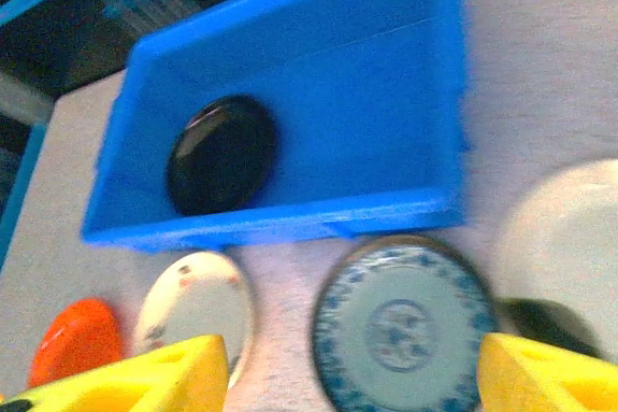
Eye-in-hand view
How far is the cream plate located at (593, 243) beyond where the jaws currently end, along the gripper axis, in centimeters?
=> Approximately 17.6 cm.
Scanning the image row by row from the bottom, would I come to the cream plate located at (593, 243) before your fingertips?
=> No.
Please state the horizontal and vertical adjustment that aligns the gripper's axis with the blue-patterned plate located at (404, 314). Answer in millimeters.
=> You'd move 44 mm to the right and 151 mm down.
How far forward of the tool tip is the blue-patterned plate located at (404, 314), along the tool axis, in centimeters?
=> Looks like 18.5 cm.
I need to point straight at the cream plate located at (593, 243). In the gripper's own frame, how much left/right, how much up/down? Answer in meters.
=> To line the gripper up with the cream plate located at (593, 243) in its own frame, it should move 0.168 m to the right and 0.081 m down.
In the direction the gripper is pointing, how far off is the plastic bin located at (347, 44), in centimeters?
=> 40.7 cm along the approach axis.
